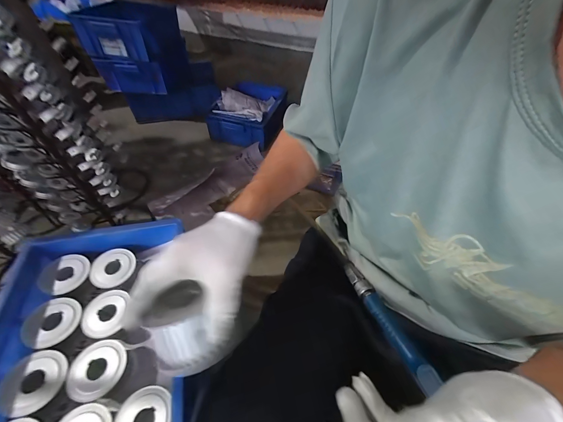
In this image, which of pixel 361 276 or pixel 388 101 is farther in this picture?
pixel 361 276

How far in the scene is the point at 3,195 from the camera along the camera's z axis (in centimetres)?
68.0

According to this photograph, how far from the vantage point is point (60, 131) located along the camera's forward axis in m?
0.511

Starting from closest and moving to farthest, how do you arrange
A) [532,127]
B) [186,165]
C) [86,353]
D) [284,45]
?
[532,127], [86,353], [186,165], [284,45]

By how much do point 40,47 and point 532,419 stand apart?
0.986 metres

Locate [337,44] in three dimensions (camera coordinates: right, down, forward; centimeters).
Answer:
(4.7, -13.8, 20.1)

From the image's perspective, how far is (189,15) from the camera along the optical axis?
4.883 feet

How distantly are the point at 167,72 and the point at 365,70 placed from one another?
133.7 centimetres

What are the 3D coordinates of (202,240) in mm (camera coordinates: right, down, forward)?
(-79, 30, 240)

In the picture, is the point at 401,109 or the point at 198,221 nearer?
the point at 401,109

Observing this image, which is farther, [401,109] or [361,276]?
[361,276]

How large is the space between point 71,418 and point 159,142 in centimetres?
103.4

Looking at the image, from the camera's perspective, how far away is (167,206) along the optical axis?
2.798 ft

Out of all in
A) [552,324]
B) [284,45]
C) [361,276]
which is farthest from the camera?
[284,45]

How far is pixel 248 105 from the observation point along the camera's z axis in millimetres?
1275

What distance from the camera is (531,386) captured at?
16.4 cm

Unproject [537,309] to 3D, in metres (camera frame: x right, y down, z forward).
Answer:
(0.219, 0.084, 0.207)

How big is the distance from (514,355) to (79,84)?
1067 mm

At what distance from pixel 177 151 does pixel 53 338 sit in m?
0.848

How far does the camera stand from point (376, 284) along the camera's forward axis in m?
0.346

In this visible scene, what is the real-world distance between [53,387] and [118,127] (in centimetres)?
116.9

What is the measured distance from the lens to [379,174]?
25.2cm

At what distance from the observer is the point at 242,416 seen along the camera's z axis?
26.1 centimetres
